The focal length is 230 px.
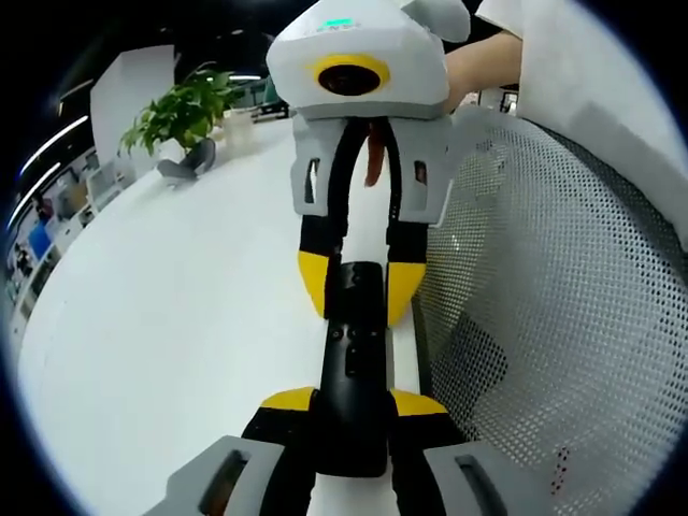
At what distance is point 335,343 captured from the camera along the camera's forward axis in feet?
0.47

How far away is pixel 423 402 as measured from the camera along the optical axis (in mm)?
90

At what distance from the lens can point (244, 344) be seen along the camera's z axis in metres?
0.15

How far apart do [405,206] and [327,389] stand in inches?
4.47

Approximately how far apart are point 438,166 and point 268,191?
0.29 m

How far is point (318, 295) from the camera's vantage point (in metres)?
0.16

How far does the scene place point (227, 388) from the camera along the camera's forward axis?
12.7 cm

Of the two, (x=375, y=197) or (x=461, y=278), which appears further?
(x=375, y=197)

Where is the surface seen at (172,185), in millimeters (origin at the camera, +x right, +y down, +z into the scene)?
(-490, -245, 422)

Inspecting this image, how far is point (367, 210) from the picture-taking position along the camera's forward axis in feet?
0.92

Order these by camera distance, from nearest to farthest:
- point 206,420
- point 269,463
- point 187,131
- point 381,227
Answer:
point 269,463 < point 206,420 < point 381,227 < point 187,131

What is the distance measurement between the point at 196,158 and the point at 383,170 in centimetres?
48.9

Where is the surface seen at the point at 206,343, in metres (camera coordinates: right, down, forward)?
(-0.120, 0.053, 0.149)

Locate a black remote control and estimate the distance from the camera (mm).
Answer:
(354, 364), 125 mm

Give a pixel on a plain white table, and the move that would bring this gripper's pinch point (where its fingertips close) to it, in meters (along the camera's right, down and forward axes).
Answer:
[161, 311], offset (-0.193, -0.016, 0.041)

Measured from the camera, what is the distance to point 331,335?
152 millimetres

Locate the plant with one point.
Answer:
(177, 113)

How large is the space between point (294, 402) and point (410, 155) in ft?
0.45

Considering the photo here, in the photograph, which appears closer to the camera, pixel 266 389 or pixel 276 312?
pixel 266 389

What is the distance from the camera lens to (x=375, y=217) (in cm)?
26.5
